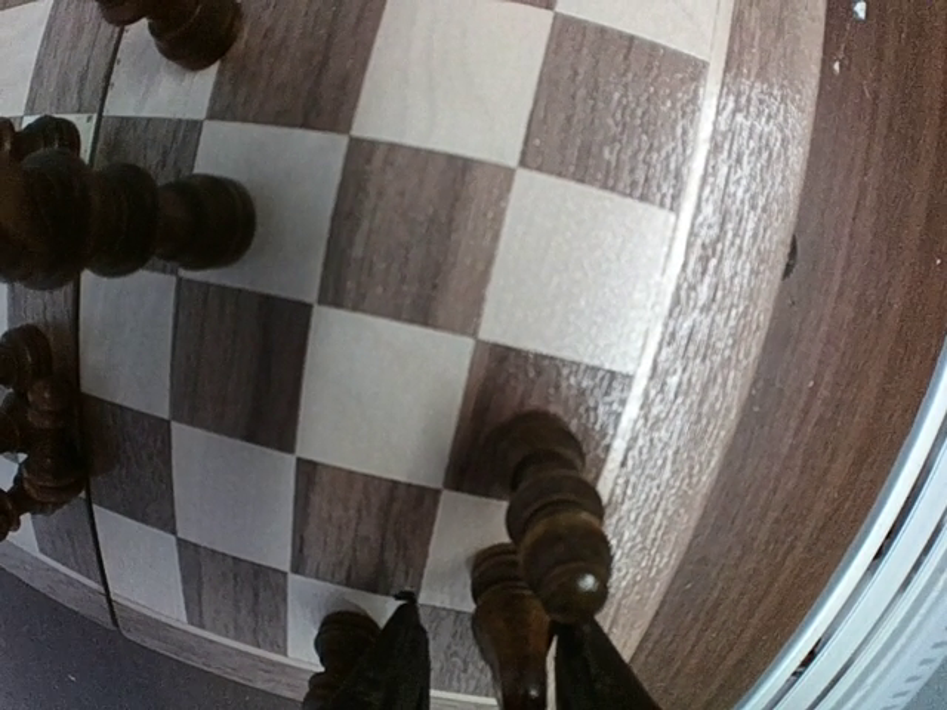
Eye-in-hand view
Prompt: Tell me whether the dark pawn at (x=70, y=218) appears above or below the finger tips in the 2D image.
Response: The dark pawn at (x=70, y=218) appears above the finger tips in the 2D image.

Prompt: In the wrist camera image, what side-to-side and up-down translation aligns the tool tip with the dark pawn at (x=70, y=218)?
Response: To line the gripper up with the dark pawn at (x=70, y=218), it should move 44 millimetres left and 85 millimetres up.

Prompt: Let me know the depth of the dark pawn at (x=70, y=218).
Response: Judging by eye, the dark pawn at (x=70, y=218) is 38 millimetres from the camera.

